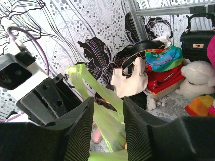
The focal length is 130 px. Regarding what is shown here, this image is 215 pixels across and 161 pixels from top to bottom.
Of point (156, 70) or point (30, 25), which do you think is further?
point (156, 70)

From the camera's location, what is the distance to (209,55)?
1.430 ft

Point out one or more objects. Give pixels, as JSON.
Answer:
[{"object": "bag", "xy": [105, 110]}]

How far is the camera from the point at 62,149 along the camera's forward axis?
0.191ft

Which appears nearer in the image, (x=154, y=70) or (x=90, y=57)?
(x=154, y=70)

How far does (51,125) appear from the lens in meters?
0.072

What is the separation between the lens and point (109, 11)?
77.0 cm

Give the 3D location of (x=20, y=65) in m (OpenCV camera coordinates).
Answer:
(-0.098, -0.019, 0.144)

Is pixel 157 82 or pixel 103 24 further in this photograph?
pixel 103 24

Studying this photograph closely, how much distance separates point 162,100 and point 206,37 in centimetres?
38.6

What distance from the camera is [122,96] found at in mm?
840

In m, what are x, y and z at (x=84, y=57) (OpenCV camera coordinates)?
(-0.148, -0.157, 0.812)

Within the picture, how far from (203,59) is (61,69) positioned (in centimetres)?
73.0

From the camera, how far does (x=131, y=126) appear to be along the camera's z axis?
0.303 feet

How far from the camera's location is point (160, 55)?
76.9 cm

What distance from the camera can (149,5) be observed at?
2.376ft

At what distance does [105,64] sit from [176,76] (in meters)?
0.450

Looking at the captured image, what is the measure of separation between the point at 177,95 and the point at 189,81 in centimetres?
13.2
